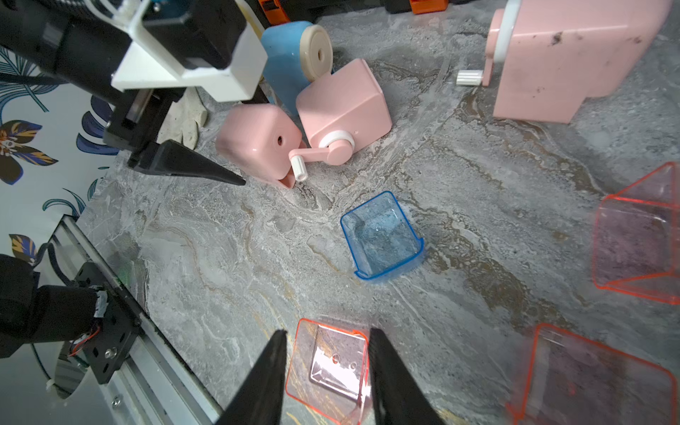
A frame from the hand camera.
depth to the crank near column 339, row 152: 9 inches
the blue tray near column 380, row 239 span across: 2 inches
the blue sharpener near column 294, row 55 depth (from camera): 9 inches
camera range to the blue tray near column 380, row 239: 8 inches
